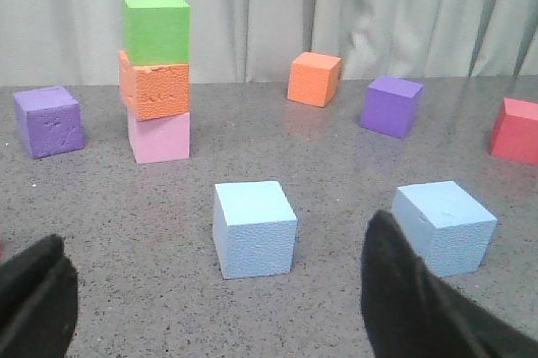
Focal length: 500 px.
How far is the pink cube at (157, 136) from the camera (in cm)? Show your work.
Physical span ≈ 7.0 cm
Opposite edges: (129, 136), (189, 136)
Span in pixels = 189 − 129 = 60 px
Depth = focal length × physical span ÷ span in pixels = 500 × 7.0 ÷ 60 = 58.3 cm
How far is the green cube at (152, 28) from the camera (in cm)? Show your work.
Physical span ≈ 6.7 cm
Opposite edges: (123, 29), (188, 28)
Span in pixels = √((188 − 123)² + (29 − 28)²) = 65 px
Depth = focal length × physical span ÷ span in pixels = 500 × 6.7 ÷ 65 = 51.5 cm
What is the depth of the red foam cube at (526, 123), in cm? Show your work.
Physical span ≈ 7.8 cm
Opposite edges: (518, 161), (531, 101)
Span in pixels = √((531 − 518)² + (161 − 101)²) = 61 px
Depth = focal length × physical span ÷ span in pixels = 500 × 7.8 ÷ 61 = 63.9 cm
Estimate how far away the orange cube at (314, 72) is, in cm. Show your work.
Physical span ≈ 7.6 cm
Opposite edges: (309, 104), (318, 54)
Span in pixels = √((318 − 309)² + (104 − 54)²) = 51 px
Depth = focal length × physical span ÷ span in pixels = 500 × 7.6 ÷ 51 = 74.5 cm
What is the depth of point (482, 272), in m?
0.452
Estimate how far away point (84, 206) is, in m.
0.500
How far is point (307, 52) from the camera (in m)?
0.818
